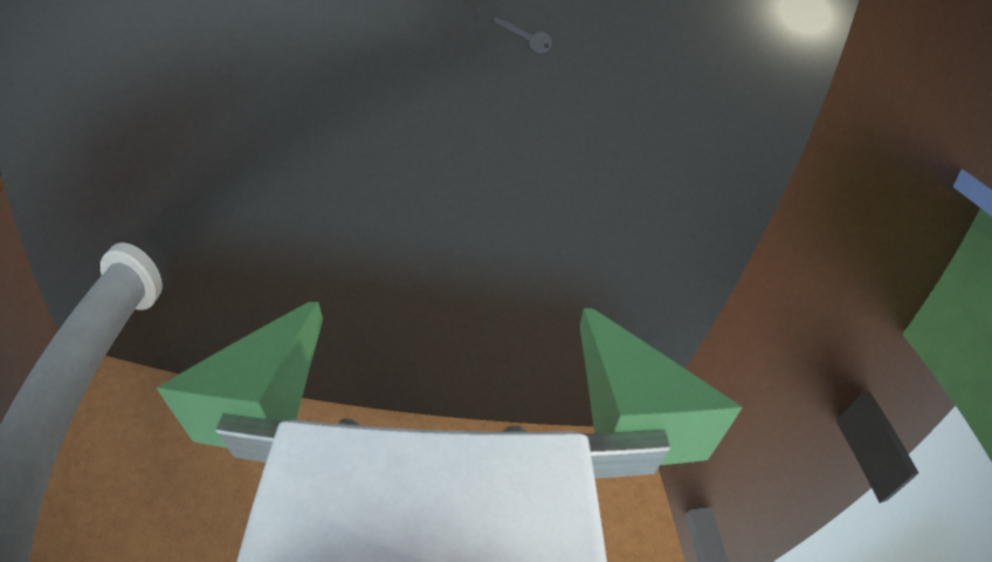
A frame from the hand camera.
### Distance the end effector must still advance to draw even with the key @ (534,39)?
A: 28.3 cm
B: 17.4 cm
A

### how far is the surface at (275,64) away from the gripper tips
A: 32.8 cm
B: 61.9 cm
A

### How far off is the surface at (362,149) from the hand's fingertips?
A: 30.1 cm
B: 3.5 cm
C: 14.7 cm
D: 7.2 cm
A

### Robot, how far are your fingertips from the surface at (570,319)?
A: 161.4 cm
B: 80.3 cm
C: 40.0 cm
C

### Figure out whether the key @ (534,39) lies left or right of the hand.
A: right
B: left
A

